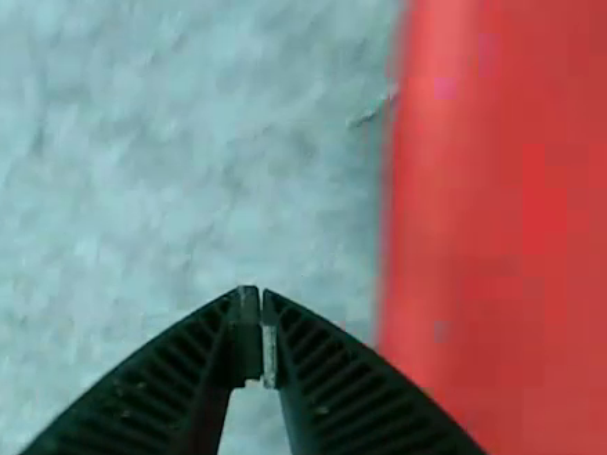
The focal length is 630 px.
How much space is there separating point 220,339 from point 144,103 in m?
0.075

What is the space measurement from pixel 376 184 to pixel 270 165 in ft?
0.097

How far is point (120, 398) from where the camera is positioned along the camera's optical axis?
9.6cm

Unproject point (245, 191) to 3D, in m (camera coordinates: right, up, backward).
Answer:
(-0.015, 0.010, -0.166)

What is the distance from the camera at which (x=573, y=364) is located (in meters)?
0.189

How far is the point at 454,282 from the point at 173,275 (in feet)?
0.256

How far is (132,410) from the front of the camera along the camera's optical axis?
0.306 feet

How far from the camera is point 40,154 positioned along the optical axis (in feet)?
0.528

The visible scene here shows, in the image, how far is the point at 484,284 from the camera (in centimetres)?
17.9

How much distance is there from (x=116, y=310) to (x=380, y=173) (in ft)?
0.267

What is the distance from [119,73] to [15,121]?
29mm

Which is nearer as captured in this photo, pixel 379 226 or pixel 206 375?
pixel 206 375

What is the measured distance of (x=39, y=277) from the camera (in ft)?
0.553

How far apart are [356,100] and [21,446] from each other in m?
0.137

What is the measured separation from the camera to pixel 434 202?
17.2cm

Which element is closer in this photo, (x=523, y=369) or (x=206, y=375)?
(x=206, y=375)

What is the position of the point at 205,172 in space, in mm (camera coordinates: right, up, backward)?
(-26, 15, -164)

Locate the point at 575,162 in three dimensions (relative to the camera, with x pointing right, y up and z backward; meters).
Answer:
(0.073, 0.018, -0.172)

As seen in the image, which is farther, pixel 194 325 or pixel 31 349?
pixel 31 349

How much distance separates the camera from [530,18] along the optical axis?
0.524 ft

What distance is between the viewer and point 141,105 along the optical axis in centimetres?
15.9
